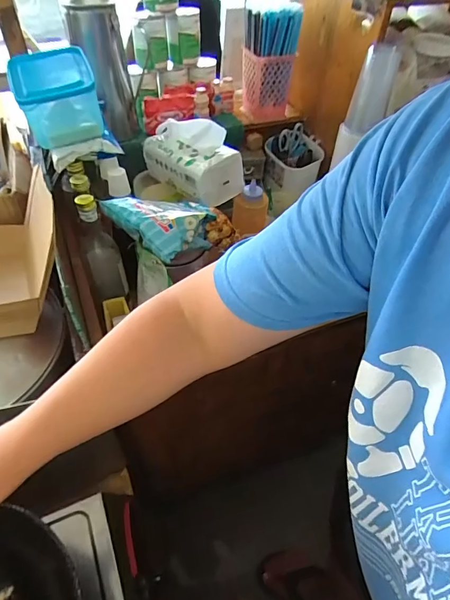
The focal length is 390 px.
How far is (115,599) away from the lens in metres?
0.539

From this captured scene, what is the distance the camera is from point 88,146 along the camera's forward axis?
0.688 meters

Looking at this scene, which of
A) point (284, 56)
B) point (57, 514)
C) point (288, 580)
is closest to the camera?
point (57, 514)

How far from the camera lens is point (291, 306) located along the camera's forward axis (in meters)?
0.319

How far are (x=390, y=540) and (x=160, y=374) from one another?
0.258 meters

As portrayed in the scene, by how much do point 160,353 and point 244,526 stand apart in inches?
54.91

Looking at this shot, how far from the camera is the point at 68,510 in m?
0.580

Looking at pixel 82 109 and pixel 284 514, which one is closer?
pixel 82 109

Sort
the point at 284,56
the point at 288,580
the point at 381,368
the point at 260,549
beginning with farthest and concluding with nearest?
the point at 260,549 → the point at 288,580 → the point at 284,56 → the point at 381,368

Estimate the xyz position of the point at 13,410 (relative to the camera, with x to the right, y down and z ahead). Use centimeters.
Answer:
(-26.2, 13.7, 48.5)

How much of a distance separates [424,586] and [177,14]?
1.066 m

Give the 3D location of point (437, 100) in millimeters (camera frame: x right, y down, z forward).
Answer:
(134, -126, 247)

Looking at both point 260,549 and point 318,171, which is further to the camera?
point 260,549

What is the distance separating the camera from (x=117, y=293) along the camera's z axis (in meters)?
0.772

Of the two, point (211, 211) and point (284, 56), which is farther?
point (284, 56)

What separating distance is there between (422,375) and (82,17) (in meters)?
0.865

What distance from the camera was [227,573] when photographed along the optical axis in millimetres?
1434

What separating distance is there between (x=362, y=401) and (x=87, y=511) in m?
0.476

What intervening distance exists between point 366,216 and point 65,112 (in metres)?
0.587

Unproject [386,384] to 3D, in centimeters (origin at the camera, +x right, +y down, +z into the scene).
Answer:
(12.3, 6.4, 29.7)

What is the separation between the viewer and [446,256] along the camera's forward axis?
22.9cm

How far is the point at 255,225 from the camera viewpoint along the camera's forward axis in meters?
0.799

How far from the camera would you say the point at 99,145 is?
69.2 centimetres
